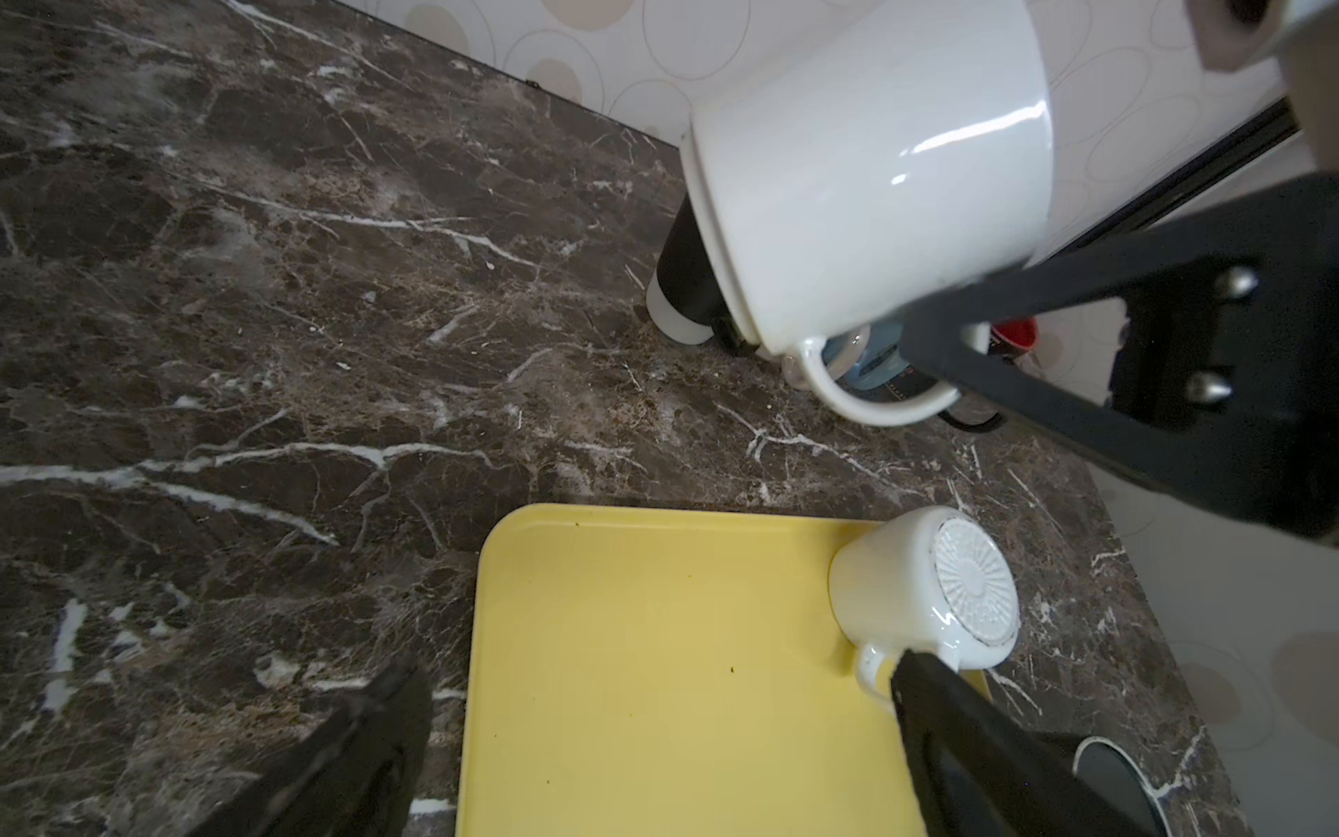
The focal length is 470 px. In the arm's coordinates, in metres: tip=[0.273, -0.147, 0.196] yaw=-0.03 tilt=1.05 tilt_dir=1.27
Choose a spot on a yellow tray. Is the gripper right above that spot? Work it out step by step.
Yellow tray: at (671, 707)
Spot straight below the gripper: (503, 703)
Gap right in the image ≈ 0.095 m
Gap up in the image ≈ -0.002 m
Image right, in the arm's axes = (cos(yaw), sin(yaw)) = (cos(-0.03), sin(-0.03)) = (1.000, -0.030)
Image up, in the arm's axes = (-sin(yaw), cos(yaw)) = (0.030, 1.000)
Move = gap right × image right + gap up × image up = 0.095 × (1.000, -0.030) + (-0.002) × (0.030, 1.000) = (0.095, -0.005) m
Goal = tip + move = (0.273, -0.147) + (0.095, -0.005) = (0.368, -0.152) m
Distance to move = √(0.095² + (-0.005)²) = 0.095 m
Lined up (within 0.02 m)? 0.095 ≥ 0.02, so no
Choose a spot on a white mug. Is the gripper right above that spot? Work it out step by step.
White mug: at (867, 164)
Spot straight below the gripper: (503, 703)
Gap right in the image ≈ 0.027 m
Gap up in the image ≈ 0.100 m
Image right, in the arm's axes = (cos(yaw), sin(yaw)) = (cos(-0.03), sin(-0.03)) = (1.000, -0.030)
Image up, in the arm's axes = (-sin(yaw), cos(yaw)) = (0.030, 1.000)
Move = gap right × image right + gap up × image up = 0.027 × (1.000, -0.030) + 0.100 × (0.030, 1.000) = (0.030, 0.099) m
Goal = tip + move = (0.273, -0.147) + (0.030, 0.099) = (0.303, -0.048) m
Distance to move = √(0.030² + 0.099²) = 0.103 m
Lined up (within 0.02 m)? 0.103 ≥ 0.02, so no
